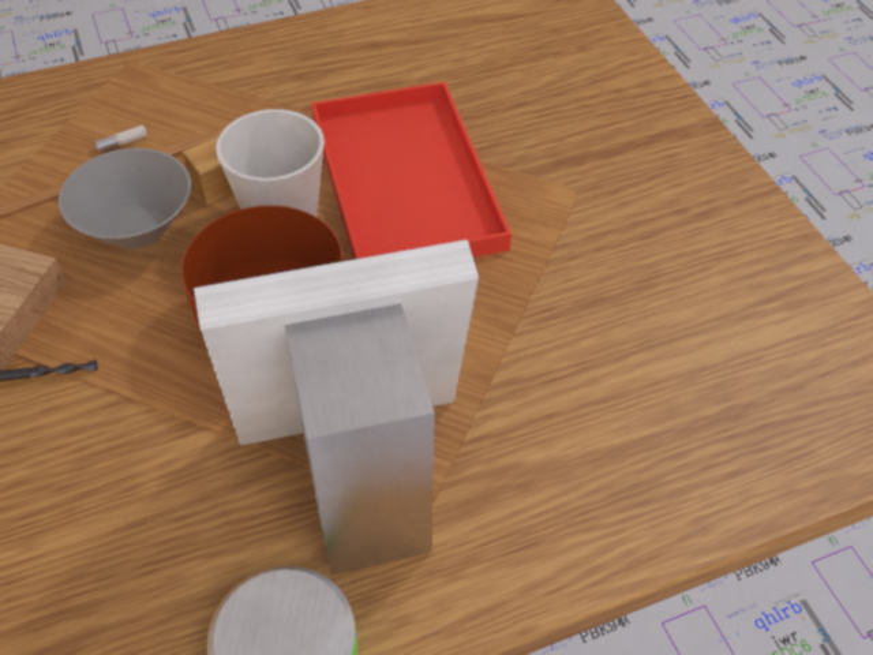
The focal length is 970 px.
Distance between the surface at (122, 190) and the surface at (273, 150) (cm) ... 13.1 cm
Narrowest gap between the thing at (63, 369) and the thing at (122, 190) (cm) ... 9.4 cm
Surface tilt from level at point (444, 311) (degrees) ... 78 degrees
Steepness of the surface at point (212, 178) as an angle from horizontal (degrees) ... 89 degrees
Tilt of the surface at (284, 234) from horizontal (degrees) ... 88 degrees
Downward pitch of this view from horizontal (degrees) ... 52 degrees
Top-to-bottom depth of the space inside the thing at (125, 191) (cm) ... 3.8 cm
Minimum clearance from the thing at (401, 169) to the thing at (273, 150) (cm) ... 1.6 cm
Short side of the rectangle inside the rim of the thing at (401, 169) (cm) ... 11.9 cm
